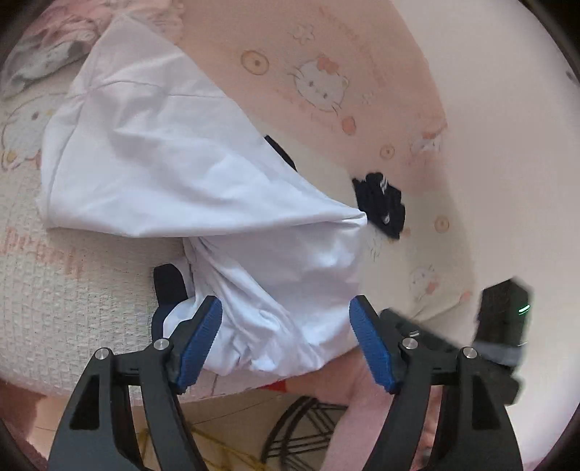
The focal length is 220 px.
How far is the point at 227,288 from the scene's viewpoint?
0.149m

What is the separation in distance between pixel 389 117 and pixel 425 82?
0.185 meters

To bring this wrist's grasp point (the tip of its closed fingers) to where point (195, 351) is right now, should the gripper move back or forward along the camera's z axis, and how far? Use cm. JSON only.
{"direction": "back", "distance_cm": 5.9}

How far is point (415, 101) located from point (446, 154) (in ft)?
0.707

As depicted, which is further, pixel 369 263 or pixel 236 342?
pixel 369 263

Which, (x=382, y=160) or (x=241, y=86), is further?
(x=382, y=160)

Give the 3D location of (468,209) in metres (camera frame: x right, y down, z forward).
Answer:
(0.581, -0.099, 0.542)

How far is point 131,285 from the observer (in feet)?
0.445

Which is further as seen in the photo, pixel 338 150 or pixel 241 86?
pixel 338 150

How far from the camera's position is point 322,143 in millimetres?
447

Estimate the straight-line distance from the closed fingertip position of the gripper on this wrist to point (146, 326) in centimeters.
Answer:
11.0

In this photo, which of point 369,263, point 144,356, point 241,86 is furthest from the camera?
point 369,263

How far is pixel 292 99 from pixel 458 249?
64.7cm

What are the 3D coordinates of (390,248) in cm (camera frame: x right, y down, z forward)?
(26.6, 2.0, 53.7)

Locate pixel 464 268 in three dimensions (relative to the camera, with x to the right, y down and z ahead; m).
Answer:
(0.559, 0.089, 0.541)

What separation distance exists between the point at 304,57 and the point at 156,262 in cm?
50.0

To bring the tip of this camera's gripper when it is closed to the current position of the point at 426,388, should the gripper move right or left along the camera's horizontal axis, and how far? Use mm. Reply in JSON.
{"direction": "right", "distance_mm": 42}

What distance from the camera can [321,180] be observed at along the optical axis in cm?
38.7

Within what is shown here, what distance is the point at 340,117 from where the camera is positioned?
1.701ft

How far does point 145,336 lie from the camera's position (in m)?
0.130

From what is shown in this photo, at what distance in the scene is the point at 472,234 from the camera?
0.534m

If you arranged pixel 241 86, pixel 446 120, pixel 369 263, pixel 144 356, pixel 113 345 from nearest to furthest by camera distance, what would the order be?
pixel 144 356, pixel 113 345, pixel 241 86, pixel 369 263, pixel 446 120

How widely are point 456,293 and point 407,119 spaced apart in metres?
0.579

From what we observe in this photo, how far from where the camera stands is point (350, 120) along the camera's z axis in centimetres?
53.6

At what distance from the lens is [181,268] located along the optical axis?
0.167 meters

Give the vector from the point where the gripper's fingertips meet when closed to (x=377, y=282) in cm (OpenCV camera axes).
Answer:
(18.0, 4.9, 29.0)

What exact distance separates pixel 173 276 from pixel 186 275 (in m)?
0.014
